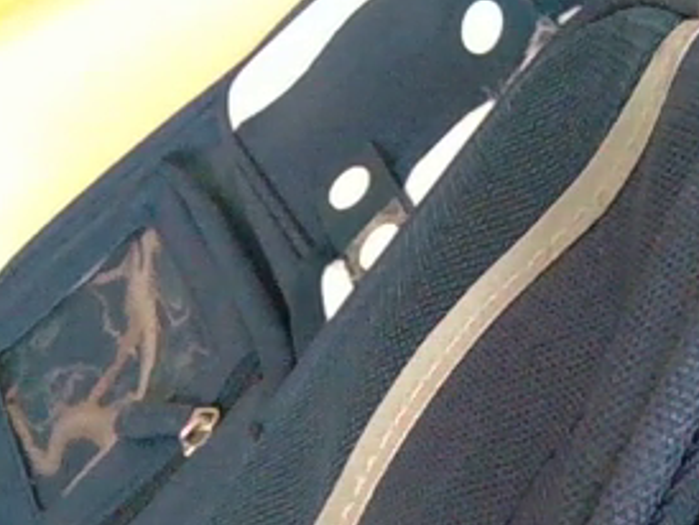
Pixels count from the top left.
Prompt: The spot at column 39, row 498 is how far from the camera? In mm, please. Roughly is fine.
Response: 337 mm

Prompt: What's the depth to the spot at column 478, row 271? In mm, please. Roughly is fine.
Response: 120 mm

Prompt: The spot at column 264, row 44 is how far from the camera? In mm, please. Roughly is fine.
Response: 383 mm

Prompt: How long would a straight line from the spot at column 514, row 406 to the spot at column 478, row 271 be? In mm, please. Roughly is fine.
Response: 19 mm

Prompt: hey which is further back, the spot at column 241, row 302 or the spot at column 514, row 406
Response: the spot at column 241, row 302

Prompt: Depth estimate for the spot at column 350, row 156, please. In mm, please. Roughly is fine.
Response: 335 mm

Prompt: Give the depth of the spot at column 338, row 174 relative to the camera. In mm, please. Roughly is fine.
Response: 334 mm

